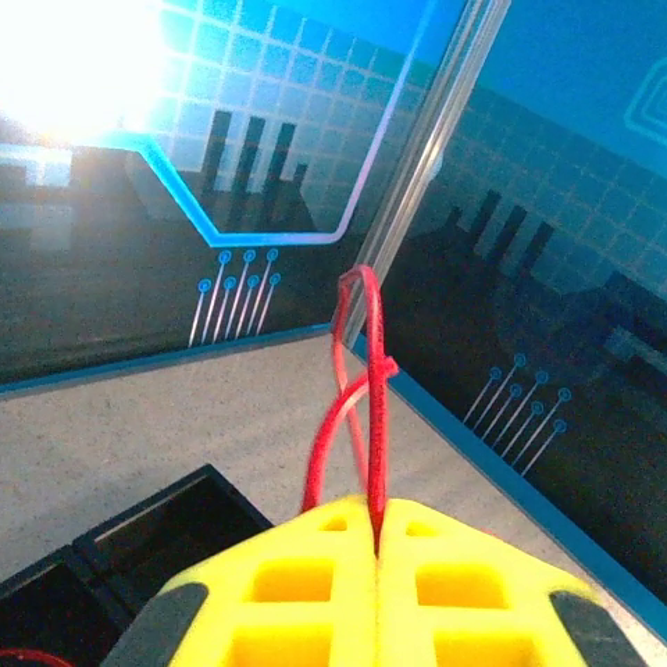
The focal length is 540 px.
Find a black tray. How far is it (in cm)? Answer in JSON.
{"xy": [198, 517], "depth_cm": 45.4}
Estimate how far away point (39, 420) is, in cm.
51.2
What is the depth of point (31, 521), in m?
0.43
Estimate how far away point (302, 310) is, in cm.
82.8
